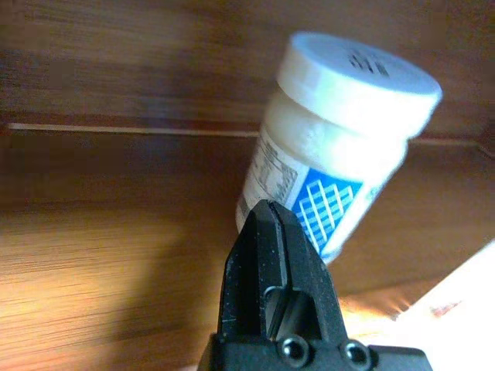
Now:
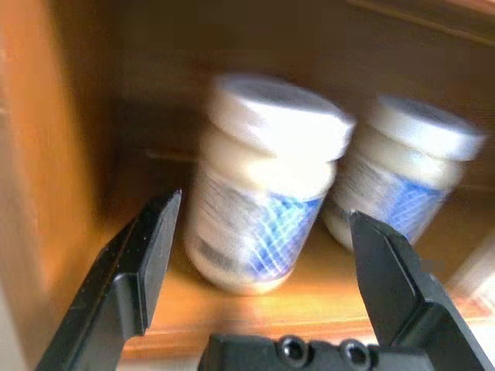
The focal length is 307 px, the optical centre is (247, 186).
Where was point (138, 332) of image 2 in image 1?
on the gripper
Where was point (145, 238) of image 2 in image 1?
on the gripper
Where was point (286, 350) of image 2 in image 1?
on the gripper
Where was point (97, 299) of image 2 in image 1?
on the gripper
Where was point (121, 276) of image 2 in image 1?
on the gripper
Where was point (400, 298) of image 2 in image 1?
on the gripper
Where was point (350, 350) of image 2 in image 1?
on the gripper
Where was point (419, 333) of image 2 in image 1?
on the gripper
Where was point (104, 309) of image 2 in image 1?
on the gripper
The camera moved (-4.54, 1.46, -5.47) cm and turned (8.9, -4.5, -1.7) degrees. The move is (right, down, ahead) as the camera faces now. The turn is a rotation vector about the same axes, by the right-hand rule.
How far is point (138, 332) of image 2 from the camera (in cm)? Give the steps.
In image 1: it moves with the camera, so can't triangulate
Depth by eye ≈ 7.6 cm
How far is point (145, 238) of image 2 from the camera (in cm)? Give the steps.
In image 1: it moves with the camera, so can't triangulate
Depth by eye ≈ 7.7 cm
